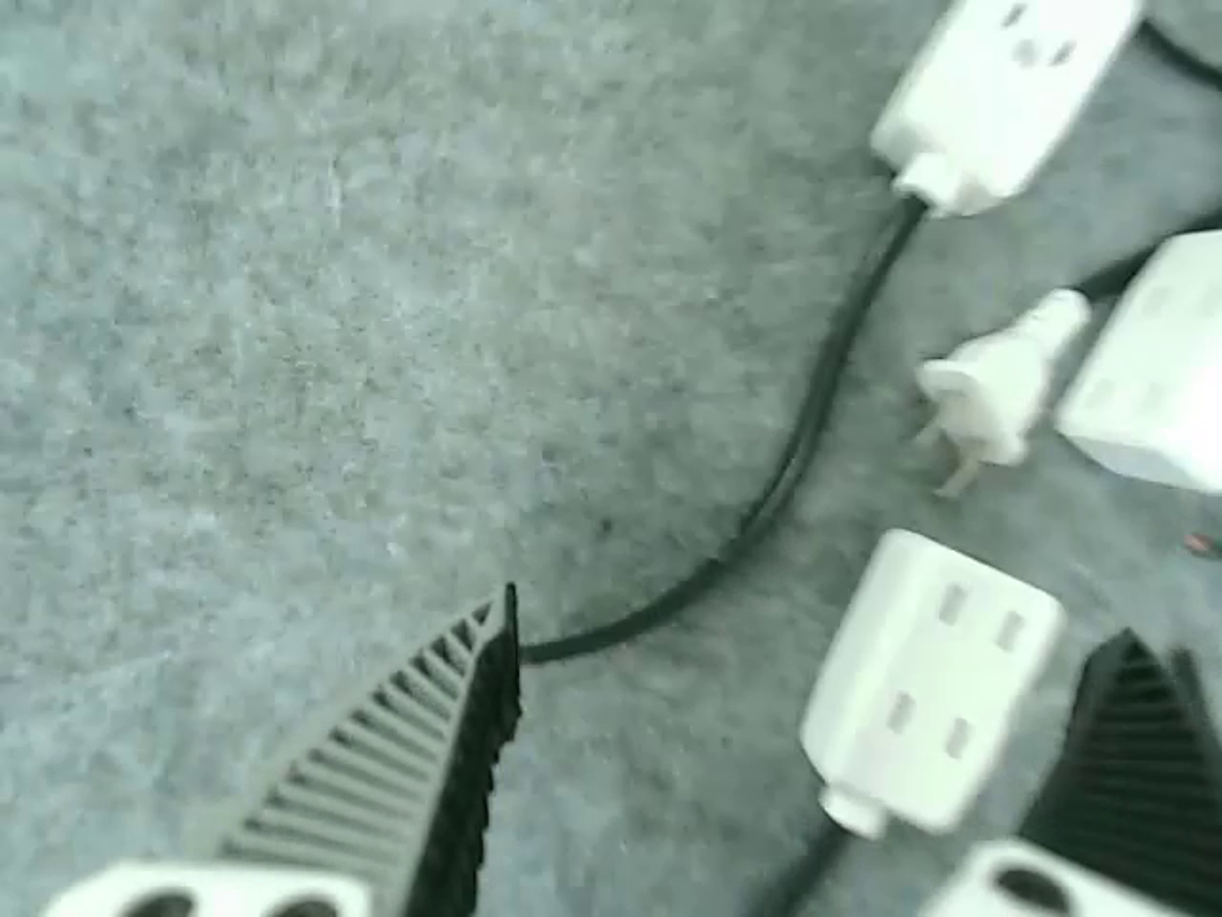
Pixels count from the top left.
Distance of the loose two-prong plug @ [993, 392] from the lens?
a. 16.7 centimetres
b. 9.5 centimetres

a

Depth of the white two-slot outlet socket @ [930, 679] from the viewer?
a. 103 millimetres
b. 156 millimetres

b

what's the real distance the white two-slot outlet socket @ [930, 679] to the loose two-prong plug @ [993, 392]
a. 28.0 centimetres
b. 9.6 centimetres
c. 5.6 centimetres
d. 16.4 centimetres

c

